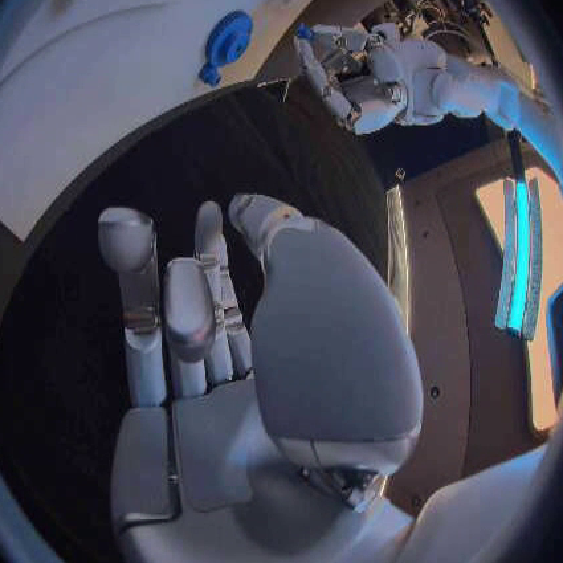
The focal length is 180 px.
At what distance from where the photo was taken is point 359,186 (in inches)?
64.65

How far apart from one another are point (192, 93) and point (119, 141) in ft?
0.347

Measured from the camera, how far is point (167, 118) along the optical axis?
15.5 cm

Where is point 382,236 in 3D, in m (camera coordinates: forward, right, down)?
(2.101, 1.314, -0.453)

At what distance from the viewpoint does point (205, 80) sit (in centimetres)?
14.2

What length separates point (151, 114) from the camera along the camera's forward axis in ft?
0.408

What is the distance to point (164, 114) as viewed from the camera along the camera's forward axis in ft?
0.472

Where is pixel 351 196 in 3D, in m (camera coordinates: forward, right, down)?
(1.446, 0.627, -0.589)

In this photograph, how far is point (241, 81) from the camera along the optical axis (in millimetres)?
237

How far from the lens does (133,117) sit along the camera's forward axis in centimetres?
10.3

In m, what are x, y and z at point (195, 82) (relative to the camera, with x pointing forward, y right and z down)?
(0.144, -0.098, -0.192)

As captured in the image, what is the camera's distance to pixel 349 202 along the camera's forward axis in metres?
1.378

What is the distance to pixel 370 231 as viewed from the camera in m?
1.739
